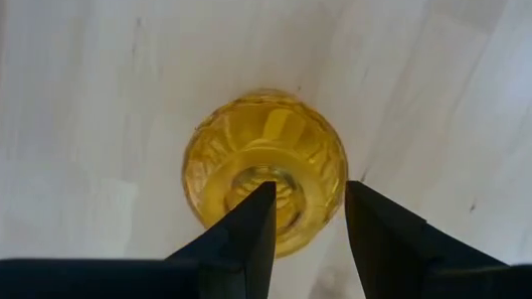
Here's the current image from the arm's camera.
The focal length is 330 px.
The horizontal offset in the image from the tool tip to the yellow vase @ (267, 139) is 16 millimetres left.
Only counting the approach direction, the yellow vase @ (267, 139) is forward of the fingertip plane by 35 millimetres.
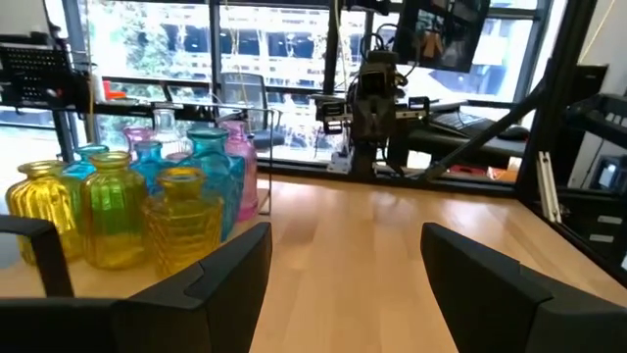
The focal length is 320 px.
The horizontal offset in the image from the tool tip to the teal-blue vase @ (149, 166) is 198 millimetres left.
Only counting the approach direction, the yellow vase @ (181, 210) is forward of the fingertip plane by 168 millimetres.
